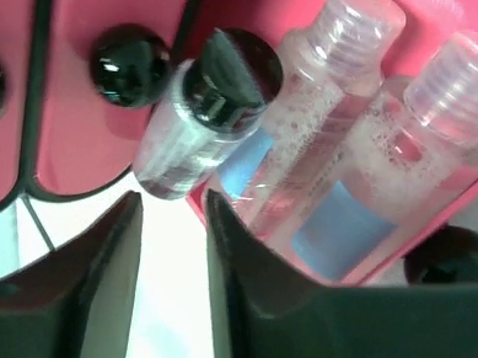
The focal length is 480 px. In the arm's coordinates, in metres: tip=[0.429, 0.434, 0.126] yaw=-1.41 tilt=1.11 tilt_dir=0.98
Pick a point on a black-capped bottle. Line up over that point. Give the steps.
Black-capped bottle: pixel (200, 122)
Spot straight below the gripper: (302, 173)
Error right in the picture ≈ -0.010 m
Error up in the picture ≈ 0.022 m
Picture right, in the arm's axes = (cos(yaw), sin(yaw)) = (cos(-1.41), sin(-1.41)) = (0.160, -0.987)
Picture up, in the arm's axes = (-sin(yaw), cos(yaw)) = (0.987, 0.160)
Move = error right × picture right + error up × picture up = -0.010 × (0.160, -0.987) + 0.022 × (0.987, 0.160) = (0.020, 0.013) m
New position = tip + move = (0.429, 0.434) + (0.020, 0.013) = (0.449, 0.447) m
Length of the move = √(0.020² + 0.013²) = 0.024 m
Lined up already (within 0.02 m)? 0.024 ≥ 0.02, so no
